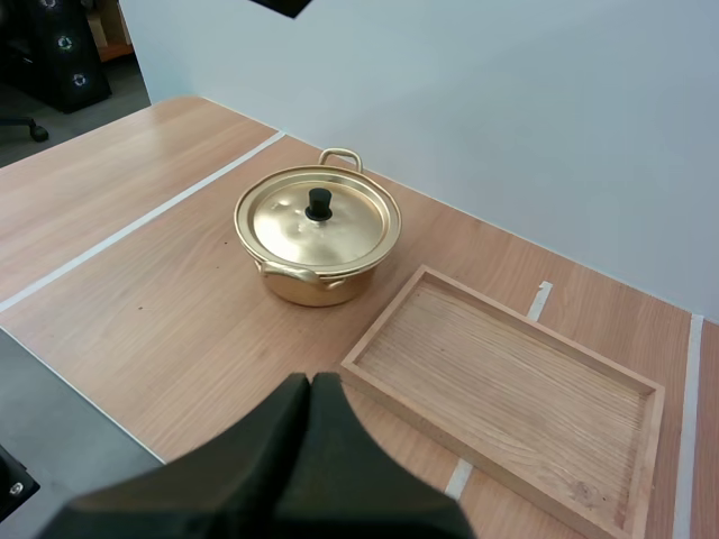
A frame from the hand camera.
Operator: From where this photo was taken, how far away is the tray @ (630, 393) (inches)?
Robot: That's 16.1 inches.
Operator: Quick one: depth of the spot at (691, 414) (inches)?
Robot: I'd estimate 16.1 inches.
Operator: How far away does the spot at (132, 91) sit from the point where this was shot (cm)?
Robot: Somewhere near 212.0 centimeters.
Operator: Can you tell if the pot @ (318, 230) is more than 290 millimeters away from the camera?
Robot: Yes.
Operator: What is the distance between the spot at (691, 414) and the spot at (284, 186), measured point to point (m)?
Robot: 0.467 meters
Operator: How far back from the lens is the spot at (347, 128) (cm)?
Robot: It's roughly 61.7 centimeters from the lens.
